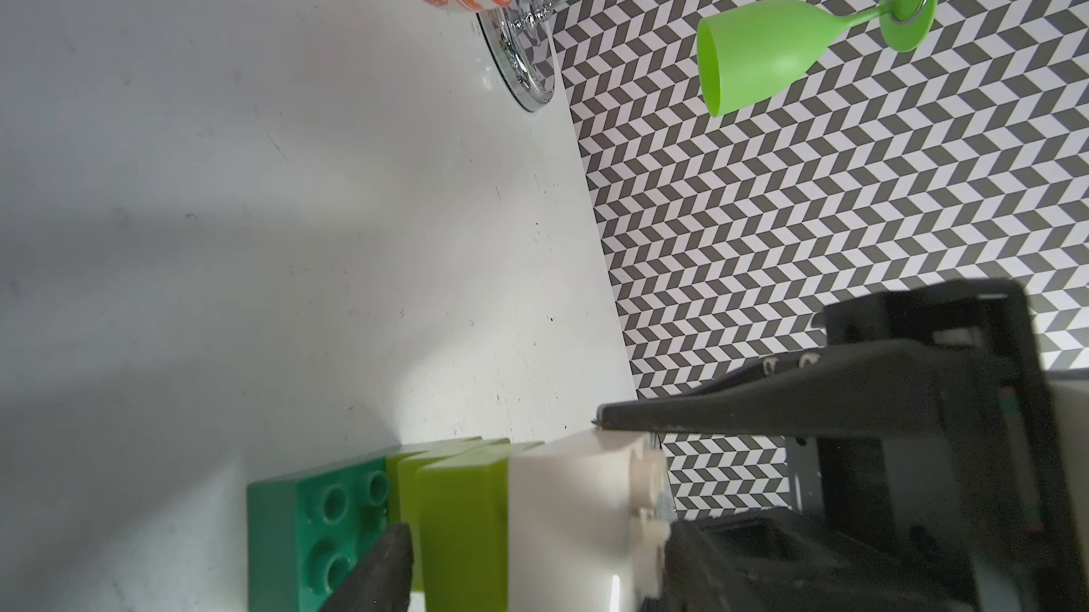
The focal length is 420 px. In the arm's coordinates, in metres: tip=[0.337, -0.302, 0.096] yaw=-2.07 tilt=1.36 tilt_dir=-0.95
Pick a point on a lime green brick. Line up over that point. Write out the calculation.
Lime green brick: pixel (463, 485)
Where the gripper would land: (521, 531)
Error right in the image ≈ -0.010 m
Error up in the image ≈ 0.008 m
Image right, in the arm's axes = (cos(yaw), sin(yaw)) = (cos(-2.07), sin(-2.07)) = (-0.479, -0.878)
Image up, in the arm's axes = (-sin(yaw), cos(yaw)) = (0.878, -0.479)
Move = error right × image right + error up × image up = -0.010 × (-0.479, -0.878) + 0.008 × (0.878, -0.479) = (0.012, 0.005) m
New position = tip + move = (0.337, -0.302) + (0.012, 0.005) = (0.349, -0.297) m
Length of the move = √(0.012² + 0.005²) = 0.013 m
Already lined up (within 0.02 m)? 0.013 < 0.02, so yes
